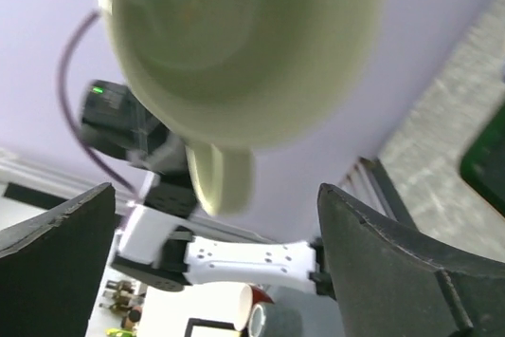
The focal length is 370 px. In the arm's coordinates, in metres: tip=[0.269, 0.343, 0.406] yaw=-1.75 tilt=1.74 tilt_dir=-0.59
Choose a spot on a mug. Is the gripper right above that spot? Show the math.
Mug: pixel (240, 23)
Where the gripper would land: right of the picture
Offset right in the picture ≈ 0.057 m (measured parallel to the ground, though from here the point appears left of the landing spot)
Offset up in the picture ≈ 0.055 m
Picture right, in the arm's axes = (cos(yaw), sin(yaw)) = (cos(-1.75), sin(-1.75)) = (-0.178, -0.984)
Picture up, in the arm's axes = (-sin(yaw), cos(yaw)) = (0.984, -0.178)
Move = offset right × picture right + offset up × picture up = 0.057 × (-0.178, -0.984) + 0.055 × (0.984, -0.178) = (0.044, -0.066) m
New position = tip + move = (0.269, 0.343) + (0.044, -0.066) = (0.313, 0.277) m
Length of the move = √(0.044² + (-0.066)²) = 0.079 m
Lined up (within 0.02 m)? 0.079 ≥ 0.02, so no
